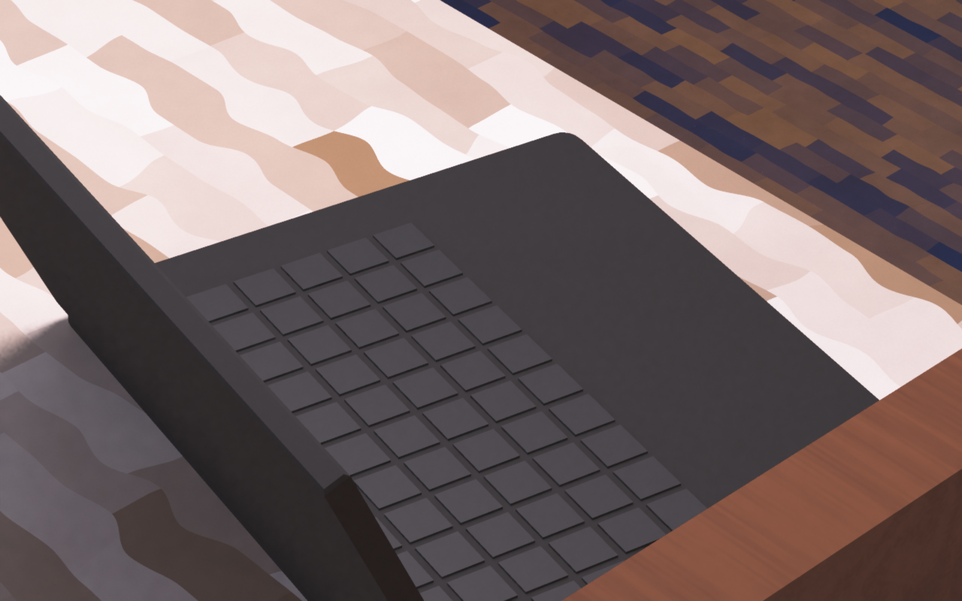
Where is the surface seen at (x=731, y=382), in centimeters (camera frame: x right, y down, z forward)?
(8.5, 2.8, 110.7)

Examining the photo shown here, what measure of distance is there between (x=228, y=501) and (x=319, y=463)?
0.271 metres

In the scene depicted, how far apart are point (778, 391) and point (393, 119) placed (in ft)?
0.728

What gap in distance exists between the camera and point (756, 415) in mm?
1093

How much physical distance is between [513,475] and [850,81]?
2.025m

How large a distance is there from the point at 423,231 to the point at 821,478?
0.665 meters

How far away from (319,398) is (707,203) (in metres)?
0.198

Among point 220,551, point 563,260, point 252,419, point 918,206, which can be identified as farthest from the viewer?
point 918,206

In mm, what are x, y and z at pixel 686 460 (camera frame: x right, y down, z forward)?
(68, 53, 1072)

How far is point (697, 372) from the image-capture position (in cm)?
111.0

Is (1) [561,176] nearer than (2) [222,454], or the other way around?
(2) [222,454]

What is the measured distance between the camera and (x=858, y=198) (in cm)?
288.7

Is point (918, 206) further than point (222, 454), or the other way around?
point (918, 206)

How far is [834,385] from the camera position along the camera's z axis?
1108mm

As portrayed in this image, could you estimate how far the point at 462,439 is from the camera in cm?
107.6

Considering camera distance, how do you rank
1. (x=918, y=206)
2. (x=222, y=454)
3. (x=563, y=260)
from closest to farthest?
(x=222, y=454), (x=563, y=260), (x=918, y=206)

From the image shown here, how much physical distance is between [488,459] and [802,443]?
0.105m

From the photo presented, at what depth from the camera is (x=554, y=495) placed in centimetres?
105.3

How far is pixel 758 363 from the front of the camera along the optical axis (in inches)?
43.92

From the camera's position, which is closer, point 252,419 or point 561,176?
point 252,419

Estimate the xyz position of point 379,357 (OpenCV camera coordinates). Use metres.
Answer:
(-0.034, 0.020, 1.108)

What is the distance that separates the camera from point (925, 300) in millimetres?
1170

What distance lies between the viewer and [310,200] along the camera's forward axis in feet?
3.947
